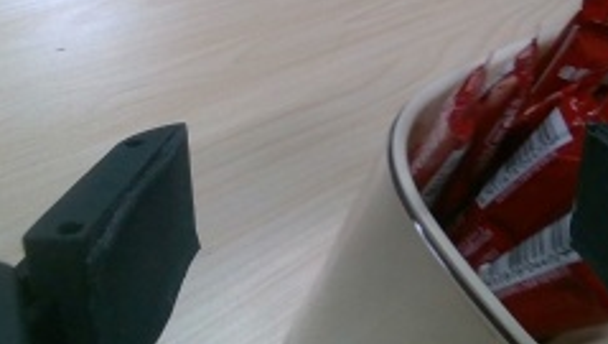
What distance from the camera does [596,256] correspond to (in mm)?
89

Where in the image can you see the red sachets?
[568, 161]

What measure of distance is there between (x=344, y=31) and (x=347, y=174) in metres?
0.130

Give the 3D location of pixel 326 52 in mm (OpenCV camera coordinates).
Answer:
(16, -82, 372)

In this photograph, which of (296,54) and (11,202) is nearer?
(11,202)

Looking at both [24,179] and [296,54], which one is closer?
[24,179]

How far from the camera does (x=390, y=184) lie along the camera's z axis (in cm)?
13.3

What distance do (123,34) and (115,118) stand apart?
0.221 ft

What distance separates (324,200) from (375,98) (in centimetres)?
9.3

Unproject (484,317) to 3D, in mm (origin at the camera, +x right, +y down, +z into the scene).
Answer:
(38, 30, 117)

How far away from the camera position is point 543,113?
5.92 inches

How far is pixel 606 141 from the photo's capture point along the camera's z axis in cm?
8.6

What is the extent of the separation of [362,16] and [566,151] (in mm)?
294

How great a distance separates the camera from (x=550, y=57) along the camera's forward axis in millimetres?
177

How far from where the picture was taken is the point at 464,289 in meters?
0.120

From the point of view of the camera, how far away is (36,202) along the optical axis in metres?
0.254

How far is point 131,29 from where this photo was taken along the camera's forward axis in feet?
1.101

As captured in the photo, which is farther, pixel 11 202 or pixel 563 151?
pixel 11 202
